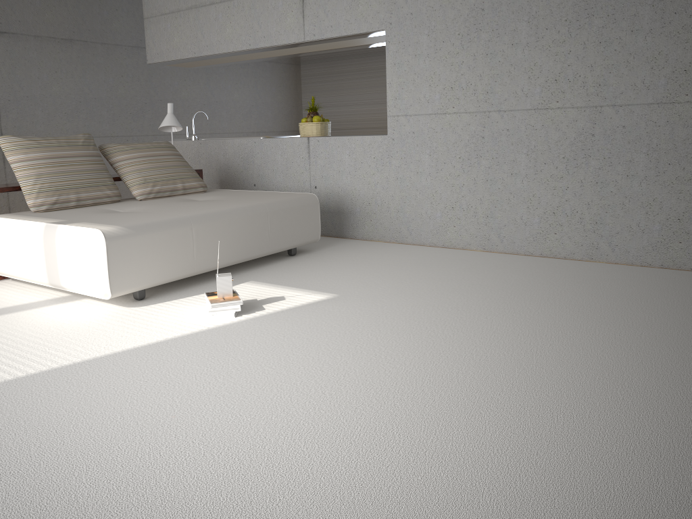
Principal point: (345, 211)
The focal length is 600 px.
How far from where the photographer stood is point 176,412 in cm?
233

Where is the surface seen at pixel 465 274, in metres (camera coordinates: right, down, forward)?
(0.87, 0.46, 4.35)

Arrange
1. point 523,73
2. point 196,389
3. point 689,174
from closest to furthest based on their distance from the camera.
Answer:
point 196,389 < point 689,174 < point 523,73

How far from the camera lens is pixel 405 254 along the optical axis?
5117 millimetres

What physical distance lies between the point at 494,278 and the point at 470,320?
99 centimetres

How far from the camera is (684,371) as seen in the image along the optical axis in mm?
2555

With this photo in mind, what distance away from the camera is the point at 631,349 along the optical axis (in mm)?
2824

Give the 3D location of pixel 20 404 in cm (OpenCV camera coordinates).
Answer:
(-133, 79, 244)

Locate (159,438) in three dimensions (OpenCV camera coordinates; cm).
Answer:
(-67, 81, 213)

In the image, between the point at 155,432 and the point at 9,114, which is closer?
the point at 155,432

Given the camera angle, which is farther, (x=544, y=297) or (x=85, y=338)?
(x=544, y=297)

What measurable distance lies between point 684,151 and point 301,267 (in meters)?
2.91

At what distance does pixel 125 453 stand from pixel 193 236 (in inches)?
88.3

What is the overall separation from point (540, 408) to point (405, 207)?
337 centimetres

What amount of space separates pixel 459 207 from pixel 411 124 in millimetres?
868

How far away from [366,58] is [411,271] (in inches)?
260

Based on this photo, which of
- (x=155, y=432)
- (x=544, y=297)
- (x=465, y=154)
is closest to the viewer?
(x=155, y=432)

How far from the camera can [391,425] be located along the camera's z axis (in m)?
2.17

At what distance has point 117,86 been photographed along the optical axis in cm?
807

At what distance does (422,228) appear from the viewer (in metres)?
5.47

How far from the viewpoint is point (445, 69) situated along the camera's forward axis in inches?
202

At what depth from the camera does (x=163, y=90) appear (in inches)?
342
